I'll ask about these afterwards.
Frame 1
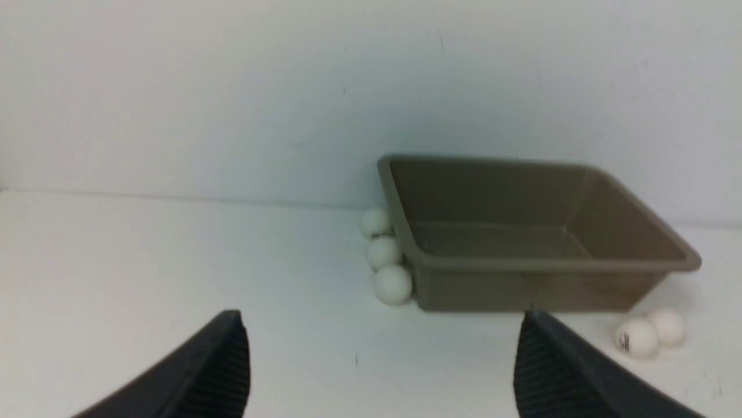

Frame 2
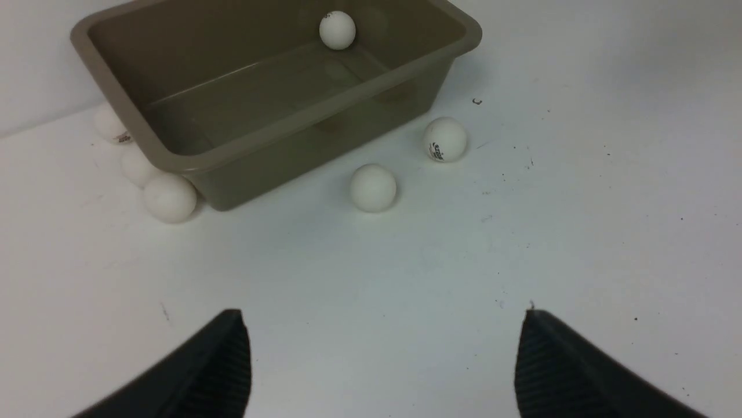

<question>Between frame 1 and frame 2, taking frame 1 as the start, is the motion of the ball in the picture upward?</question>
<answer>Yes</answer>
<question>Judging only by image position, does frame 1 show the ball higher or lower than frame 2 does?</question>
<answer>Lower</answer>
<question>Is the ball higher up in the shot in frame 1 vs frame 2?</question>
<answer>No</answer>
